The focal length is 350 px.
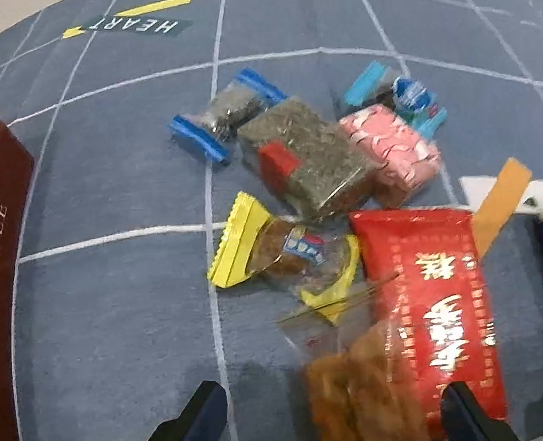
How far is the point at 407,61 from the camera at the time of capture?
0.733 feet

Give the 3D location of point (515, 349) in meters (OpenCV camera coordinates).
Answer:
(0.115, 0.058, 0.130)

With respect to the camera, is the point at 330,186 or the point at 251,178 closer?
the point at 330,186

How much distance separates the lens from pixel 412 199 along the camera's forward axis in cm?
16.9

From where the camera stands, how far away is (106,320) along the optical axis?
0.15 metres

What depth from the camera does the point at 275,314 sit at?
0.14m

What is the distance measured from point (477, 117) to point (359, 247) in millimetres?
133

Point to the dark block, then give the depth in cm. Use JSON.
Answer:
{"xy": [309, 160], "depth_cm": 15.1}

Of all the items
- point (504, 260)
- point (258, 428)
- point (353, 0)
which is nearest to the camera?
point (258, 428)

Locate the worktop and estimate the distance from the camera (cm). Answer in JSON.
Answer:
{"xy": [108, 306], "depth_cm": 15.3}

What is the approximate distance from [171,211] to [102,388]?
0.09 meters

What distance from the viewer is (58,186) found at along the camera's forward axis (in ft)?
0.62

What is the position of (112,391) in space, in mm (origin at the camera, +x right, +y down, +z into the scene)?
(-75, 71, 134)

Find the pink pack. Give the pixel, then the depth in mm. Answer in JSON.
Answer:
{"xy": [394, 157], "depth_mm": 151}

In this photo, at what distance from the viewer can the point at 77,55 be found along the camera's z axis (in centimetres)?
26.1

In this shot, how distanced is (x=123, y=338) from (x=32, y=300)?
66mm

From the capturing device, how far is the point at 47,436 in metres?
0.12

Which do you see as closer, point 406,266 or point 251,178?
point 406,266

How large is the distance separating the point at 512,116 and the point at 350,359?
0.687ft

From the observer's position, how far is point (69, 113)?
0.22 m

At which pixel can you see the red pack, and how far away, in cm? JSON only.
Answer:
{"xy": [432, 306], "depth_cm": 13.0}

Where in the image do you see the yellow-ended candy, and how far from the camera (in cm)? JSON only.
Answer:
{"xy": [283, 254], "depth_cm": 13.5}
